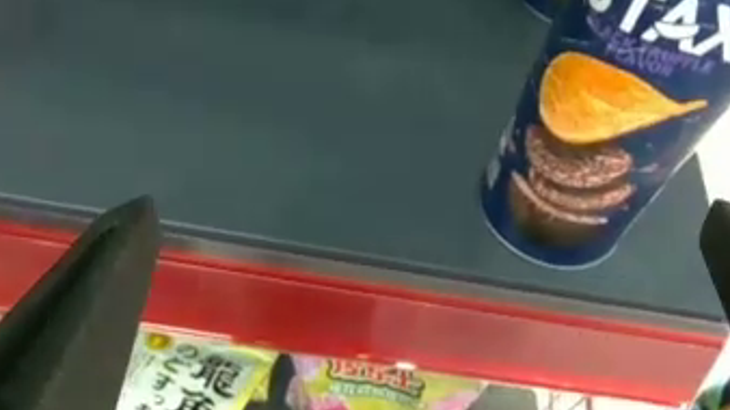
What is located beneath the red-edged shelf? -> Colourful packages, including one with Japanese writing, are beneath the shelf.
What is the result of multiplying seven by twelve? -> Eighty-four
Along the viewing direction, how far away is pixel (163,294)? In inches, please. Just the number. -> 11.1
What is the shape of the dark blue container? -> Cylindrical
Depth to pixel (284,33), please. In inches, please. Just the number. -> 14.2
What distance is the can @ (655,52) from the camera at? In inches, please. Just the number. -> 8.2
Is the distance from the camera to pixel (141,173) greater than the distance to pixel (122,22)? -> No.
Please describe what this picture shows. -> The picture shows a dark shelf with a red front edge holding a dark blue snack canister, with colourful packages below and black gripper fingers at the sides.
